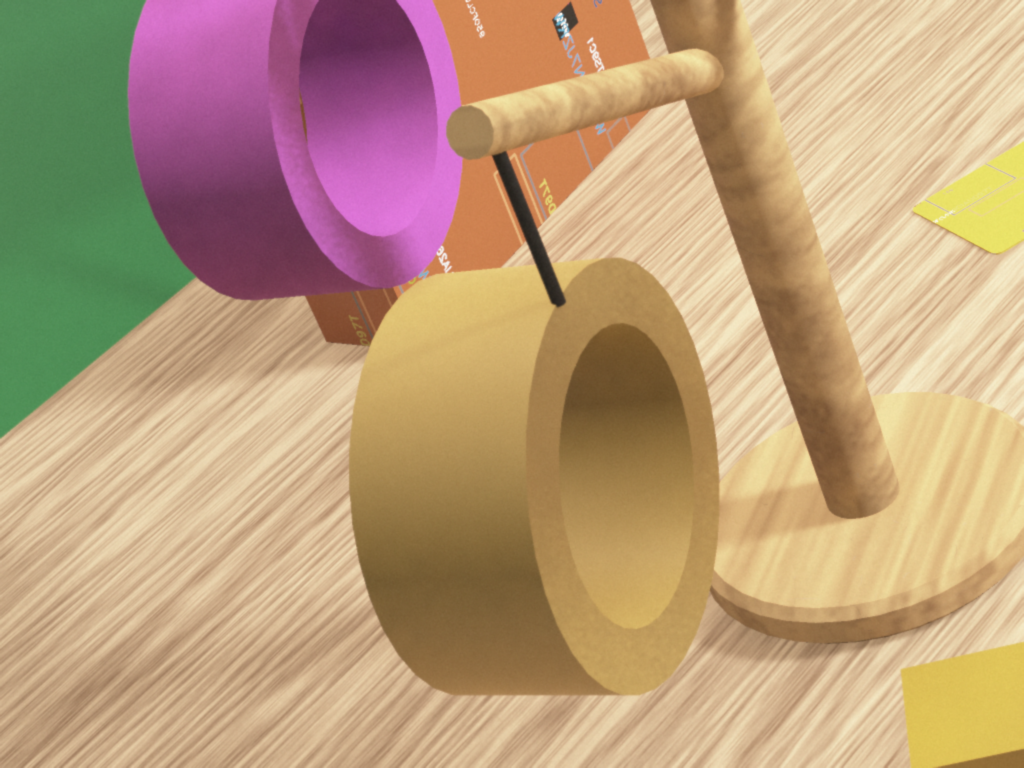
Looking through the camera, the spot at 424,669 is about 59.8cm away.
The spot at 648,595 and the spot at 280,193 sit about 15.4cm from each other.
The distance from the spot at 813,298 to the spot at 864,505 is 7.4cm.
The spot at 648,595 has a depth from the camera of 62.6cm.
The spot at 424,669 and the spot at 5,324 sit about 249.2cm from each other.
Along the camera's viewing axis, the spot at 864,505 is 72.7cm out.
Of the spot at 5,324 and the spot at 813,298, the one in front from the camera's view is the spot at 813,298.
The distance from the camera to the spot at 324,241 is 68.8cm.
